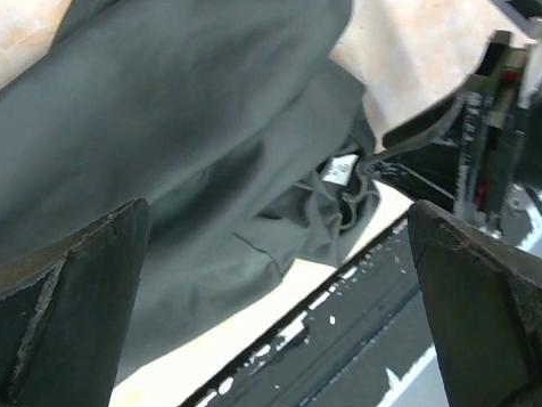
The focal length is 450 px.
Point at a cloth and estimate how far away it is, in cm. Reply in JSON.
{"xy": [186, 91], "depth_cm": 24.0}
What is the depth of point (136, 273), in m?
0.138
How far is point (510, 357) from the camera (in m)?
0.085
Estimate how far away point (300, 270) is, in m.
0.337
